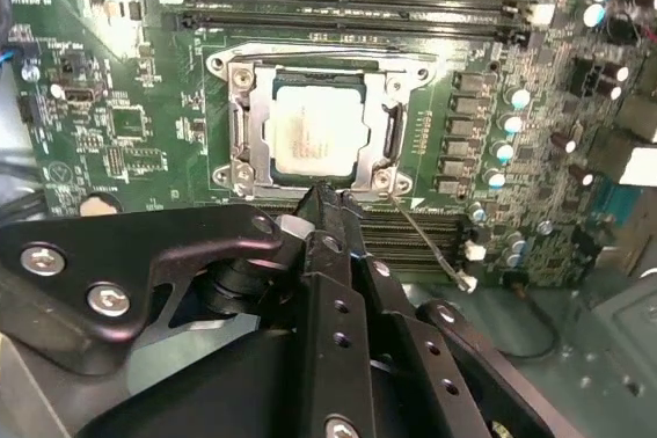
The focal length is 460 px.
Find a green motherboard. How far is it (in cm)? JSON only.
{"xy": [453, 89], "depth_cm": 21.3}
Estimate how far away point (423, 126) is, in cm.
22.2
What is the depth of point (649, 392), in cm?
18.3
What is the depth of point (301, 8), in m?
0.195
